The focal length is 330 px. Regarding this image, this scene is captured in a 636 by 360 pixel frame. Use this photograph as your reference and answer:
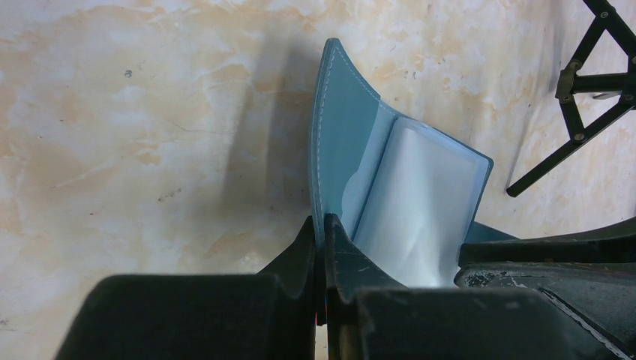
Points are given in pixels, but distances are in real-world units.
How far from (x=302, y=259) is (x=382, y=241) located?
9.2cm

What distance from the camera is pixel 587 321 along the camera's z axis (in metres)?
0.136

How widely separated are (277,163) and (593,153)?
0.408 metres

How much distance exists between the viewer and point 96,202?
0.110m

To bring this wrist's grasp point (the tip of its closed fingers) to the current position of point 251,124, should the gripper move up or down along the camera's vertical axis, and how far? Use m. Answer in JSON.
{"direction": "up", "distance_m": 0.043}

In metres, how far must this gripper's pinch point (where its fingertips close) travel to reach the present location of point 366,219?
0.035

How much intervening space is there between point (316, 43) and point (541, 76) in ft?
0.748

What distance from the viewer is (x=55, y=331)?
11.0 cm

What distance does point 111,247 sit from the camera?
11.5 centimetres

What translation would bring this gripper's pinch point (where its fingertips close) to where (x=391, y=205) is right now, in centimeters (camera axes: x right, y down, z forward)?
(3.7, -0.6, 2.5)

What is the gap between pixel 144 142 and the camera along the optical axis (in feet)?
0.379

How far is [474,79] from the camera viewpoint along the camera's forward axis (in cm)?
21.9

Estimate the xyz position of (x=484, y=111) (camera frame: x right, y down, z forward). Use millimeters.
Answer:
(116, -49, 232)

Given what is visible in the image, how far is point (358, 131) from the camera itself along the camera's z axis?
0.160 m

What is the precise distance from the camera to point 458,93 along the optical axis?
0.696 ft

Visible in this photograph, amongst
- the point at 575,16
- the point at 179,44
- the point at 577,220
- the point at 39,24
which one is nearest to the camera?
the point at 39,24

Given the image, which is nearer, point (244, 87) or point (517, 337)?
point (517, 337)

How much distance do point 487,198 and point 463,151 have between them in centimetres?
9.1

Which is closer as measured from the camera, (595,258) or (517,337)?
(517,337)

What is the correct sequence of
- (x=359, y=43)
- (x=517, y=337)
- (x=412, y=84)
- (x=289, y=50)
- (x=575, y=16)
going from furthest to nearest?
(x=575, y=16) → (x=412, y=84) → (x=359, y=43) → (x=289, y=50) → (x=517, y=337)

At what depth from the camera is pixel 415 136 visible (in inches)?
6.94

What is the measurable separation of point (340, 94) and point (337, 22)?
42 millimetres

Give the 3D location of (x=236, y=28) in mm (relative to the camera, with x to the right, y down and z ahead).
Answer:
(-34, -60, 126)

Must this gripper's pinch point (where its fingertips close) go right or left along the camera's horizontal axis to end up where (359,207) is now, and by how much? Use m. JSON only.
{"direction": "right", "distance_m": 0.020}

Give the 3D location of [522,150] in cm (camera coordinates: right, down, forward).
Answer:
(17.1, -2.5, 27.6)

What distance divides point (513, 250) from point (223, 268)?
14.7 centimetres

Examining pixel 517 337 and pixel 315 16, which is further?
pixel 315 16
